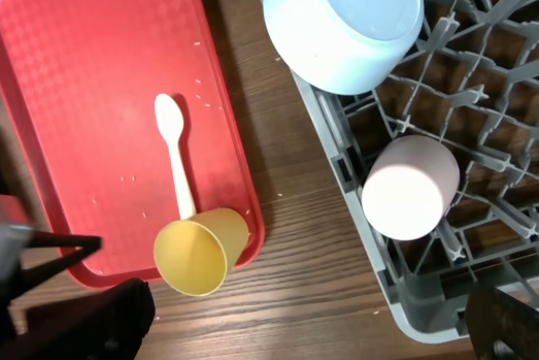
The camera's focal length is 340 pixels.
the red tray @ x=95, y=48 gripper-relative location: left: 25.2 centimetres, then up: 4.3 centimetres, then forward: 34.5 centimetres
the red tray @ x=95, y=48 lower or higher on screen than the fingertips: higher
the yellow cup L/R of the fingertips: left
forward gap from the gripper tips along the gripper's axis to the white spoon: 29.5 centimetres
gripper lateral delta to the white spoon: left: 15.6 centimetres
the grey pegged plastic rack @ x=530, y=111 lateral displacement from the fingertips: right: 20.3 centimetres
